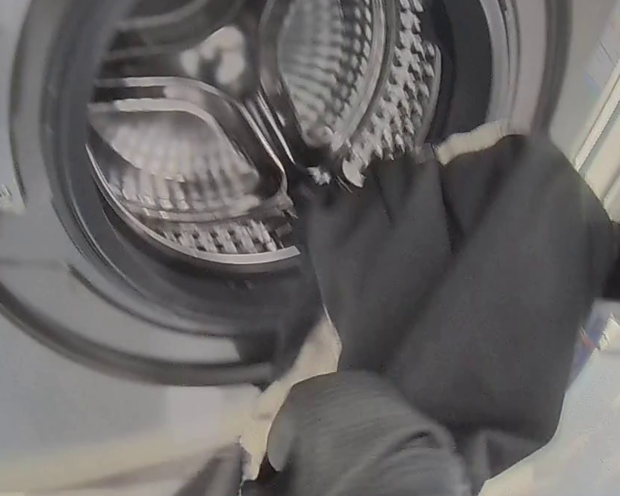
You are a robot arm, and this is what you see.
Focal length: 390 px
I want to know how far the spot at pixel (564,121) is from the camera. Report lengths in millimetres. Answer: 320
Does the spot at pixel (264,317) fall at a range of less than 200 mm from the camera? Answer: No
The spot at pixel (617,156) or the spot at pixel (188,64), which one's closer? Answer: spot at pixel (188,64)
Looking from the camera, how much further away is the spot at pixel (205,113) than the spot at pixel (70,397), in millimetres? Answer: 207
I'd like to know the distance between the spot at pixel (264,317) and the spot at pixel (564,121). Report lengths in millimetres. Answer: 333
